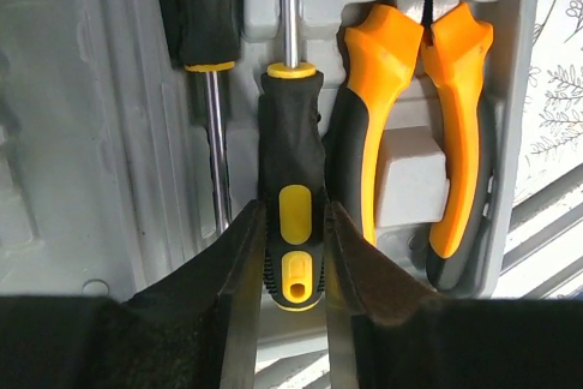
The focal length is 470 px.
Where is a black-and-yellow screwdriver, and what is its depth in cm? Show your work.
Pixel: (292, 169)
Edges: (261, 85), (322, 82)
Size in the image = √((322 - 261)² + (85 - 82)²) = 61 px
Physical size ≈ 1.7 cm
Distance = focal length · physical size / size in the image = 470 · 1.7 / 61 = 13.1 cm
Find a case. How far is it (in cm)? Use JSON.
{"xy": [26, 97], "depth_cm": 12.9}
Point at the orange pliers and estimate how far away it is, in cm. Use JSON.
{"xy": [383, 59], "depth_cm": 13.4}
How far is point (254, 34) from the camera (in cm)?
12.9
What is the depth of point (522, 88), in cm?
15.2
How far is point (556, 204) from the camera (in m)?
0.207
